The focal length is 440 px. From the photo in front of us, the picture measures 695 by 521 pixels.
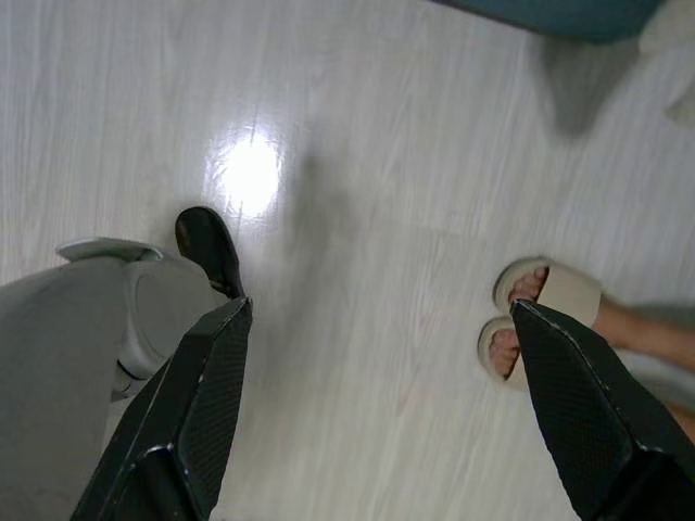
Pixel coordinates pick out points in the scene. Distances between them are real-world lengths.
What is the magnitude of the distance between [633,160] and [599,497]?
0.702 metres

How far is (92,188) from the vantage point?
0.567 meters

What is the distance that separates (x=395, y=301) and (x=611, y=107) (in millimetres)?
411

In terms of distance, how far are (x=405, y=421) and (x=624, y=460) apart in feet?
2.171

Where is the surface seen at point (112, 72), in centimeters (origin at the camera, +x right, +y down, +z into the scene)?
(-28.4, -22.5, 54.6)

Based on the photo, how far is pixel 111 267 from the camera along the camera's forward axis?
0.238 meters

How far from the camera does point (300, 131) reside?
0.583m

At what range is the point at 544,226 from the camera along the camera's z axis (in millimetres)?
643

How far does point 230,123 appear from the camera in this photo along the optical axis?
0.572 m

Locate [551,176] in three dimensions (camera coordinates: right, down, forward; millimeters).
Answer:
(297, -112, 631)

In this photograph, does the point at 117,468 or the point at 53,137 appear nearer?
the point at 117,468

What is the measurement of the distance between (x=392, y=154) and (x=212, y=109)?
24.2 centimetres

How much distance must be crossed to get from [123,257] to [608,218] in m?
0.653

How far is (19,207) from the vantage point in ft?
1.848

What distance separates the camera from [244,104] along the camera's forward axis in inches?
22.42

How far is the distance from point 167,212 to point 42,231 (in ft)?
0.516

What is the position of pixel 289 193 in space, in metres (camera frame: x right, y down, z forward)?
(-0.073, -0.082, 0.599)

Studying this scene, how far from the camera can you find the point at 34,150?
21.79 inches

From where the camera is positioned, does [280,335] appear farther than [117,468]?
Yes

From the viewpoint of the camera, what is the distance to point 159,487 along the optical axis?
6.8 cm
